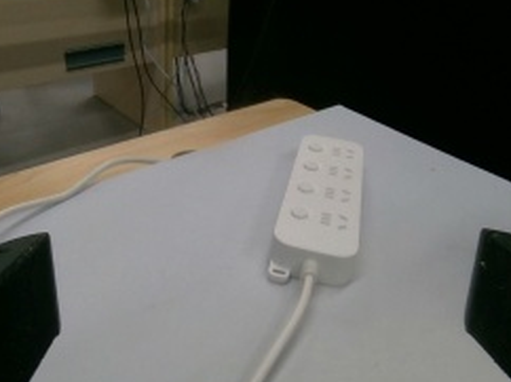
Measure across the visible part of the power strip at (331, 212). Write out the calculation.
True span ≈ 6.6 cm
Edge pixels: (282, 207), (359, 215)
Apparent span = √((359 − 282)² + (215 − 207)²) = 77 px
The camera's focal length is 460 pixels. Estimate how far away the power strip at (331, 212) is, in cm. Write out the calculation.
Distance from the camera = focal length × true span / apparent span = 460 × 6.6 / 77 = 39.4 cm
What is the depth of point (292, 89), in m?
1.407
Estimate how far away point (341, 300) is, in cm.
35.2
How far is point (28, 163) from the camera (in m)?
1.657
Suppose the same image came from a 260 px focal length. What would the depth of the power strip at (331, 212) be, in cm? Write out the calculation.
Distance from the camera = focal length × true span / apparent span = 260 × 6.6 / 77 = 22.3 cm
